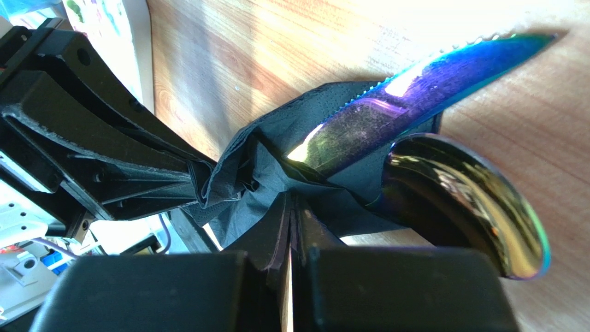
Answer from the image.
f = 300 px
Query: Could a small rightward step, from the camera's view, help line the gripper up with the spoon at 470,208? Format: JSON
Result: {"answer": "yes"}
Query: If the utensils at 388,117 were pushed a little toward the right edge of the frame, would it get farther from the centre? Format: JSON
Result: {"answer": "yes"}
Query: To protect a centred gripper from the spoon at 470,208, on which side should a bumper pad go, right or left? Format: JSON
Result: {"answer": "right"}
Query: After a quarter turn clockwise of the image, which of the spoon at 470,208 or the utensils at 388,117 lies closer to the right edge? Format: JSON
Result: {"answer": "the utensils"}
